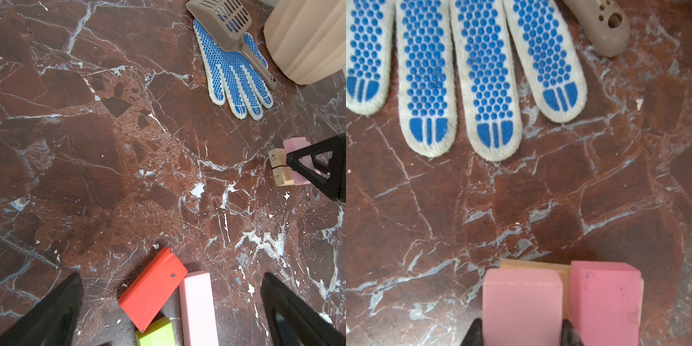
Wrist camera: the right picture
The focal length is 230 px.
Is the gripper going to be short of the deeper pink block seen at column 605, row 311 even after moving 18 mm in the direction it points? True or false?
False.
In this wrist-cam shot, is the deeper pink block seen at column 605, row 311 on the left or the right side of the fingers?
Right.
